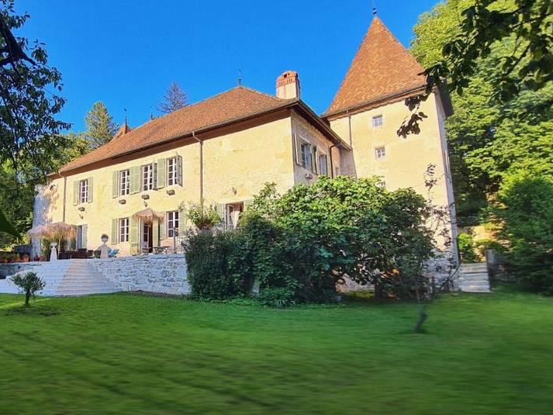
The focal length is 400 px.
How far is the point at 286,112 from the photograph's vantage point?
16514 millimetres

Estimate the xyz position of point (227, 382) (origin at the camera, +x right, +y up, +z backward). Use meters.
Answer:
(-0.43, -1.54, -3.46)

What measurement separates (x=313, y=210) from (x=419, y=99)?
7998 mm

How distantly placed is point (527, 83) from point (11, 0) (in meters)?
8.14

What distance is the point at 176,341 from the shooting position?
5.41 m

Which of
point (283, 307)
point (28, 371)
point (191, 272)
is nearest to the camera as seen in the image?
point (28, 371)

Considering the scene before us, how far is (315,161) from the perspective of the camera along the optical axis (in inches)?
722

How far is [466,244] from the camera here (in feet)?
68.6

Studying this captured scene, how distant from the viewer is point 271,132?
55.0 ft

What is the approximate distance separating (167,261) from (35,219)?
14111 millimetres

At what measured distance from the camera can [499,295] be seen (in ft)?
45.4

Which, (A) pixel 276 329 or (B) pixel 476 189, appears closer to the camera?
(A) pixel 276 329

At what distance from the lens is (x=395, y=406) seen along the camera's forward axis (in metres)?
2.90

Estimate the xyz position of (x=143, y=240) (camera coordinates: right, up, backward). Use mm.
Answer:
(-6524, -1604, -19254)

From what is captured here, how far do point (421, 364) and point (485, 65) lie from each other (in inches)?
937

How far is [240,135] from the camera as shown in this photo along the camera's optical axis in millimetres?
17555

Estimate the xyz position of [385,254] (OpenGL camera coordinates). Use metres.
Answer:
(3.21, -1.41, -12.09)

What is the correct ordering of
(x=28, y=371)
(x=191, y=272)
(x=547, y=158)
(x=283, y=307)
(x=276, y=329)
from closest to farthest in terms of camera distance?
(x=28, y=371) → (x=276, y=329) → (x=283, y=307) → (x=191, y=272) → (x=547, y=158)

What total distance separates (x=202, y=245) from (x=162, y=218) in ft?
20.7

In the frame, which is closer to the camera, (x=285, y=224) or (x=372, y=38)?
(x=285, y=224)

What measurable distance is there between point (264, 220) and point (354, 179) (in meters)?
3.27

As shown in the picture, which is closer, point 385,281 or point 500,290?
point 385,281

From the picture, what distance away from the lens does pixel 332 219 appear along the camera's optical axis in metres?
12.3
